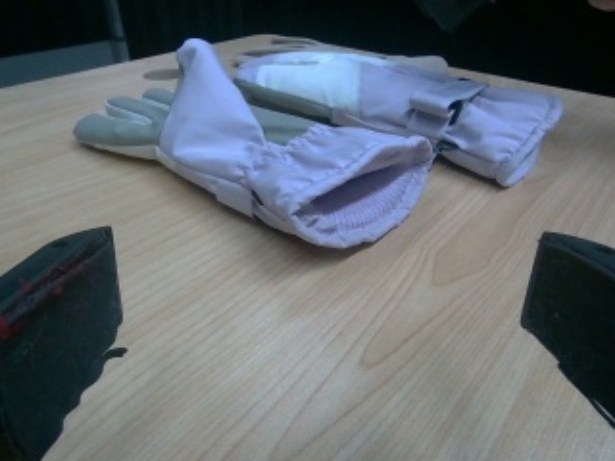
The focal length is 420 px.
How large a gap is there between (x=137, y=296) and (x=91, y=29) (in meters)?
1.75

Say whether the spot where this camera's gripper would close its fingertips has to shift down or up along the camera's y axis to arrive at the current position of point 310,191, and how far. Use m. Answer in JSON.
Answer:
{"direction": "up", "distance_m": 0.025}

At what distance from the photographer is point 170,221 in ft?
0.75

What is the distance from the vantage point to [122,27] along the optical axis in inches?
59.64

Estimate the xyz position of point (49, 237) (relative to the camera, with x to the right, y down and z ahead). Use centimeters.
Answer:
(-13.7, 0.4, 21.2)

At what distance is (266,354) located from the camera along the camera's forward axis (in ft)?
0.52

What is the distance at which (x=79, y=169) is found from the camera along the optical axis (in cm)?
27.4

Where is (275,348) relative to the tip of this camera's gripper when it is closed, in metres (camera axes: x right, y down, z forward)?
(-0.015, 0.038, 0.046)

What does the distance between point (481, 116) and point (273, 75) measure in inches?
6.29

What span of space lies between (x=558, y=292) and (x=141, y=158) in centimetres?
27.2

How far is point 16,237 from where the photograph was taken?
0.691ft

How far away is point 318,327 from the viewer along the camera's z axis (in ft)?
0.56

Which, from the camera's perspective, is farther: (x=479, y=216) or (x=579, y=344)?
(x=479, y=216)

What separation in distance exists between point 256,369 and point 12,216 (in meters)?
0.18

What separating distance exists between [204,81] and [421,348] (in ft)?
0.65

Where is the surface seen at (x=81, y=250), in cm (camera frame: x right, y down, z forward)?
(-4.1, 0.4, 7.3)

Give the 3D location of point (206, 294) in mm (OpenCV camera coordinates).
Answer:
(-45, 28, 182)

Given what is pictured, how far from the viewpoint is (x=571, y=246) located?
83 mm

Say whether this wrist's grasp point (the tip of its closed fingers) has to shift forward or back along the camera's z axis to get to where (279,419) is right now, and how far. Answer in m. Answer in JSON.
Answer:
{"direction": "forward", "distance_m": 0.022}

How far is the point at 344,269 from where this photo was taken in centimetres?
20.0

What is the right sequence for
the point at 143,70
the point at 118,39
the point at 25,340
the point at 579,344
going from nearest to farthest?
1. the point at 25,340
2. the point at 579,344
3. the point at 143,70
4. the point at 118,39

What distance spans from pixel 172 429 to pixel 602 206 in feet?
0.86

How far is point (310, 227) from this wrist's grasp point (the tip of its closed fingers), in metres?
0.07

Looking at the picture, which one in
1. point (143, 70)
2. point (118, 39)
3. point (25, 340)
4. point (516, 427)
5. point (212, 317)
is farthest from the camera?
point (118, 39)

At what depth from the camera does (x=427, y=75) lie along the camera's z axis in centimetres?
31.3

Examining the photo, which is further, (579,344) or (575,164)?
(575,164)

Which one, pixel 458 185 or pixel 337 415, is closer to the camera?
pixel 337 415
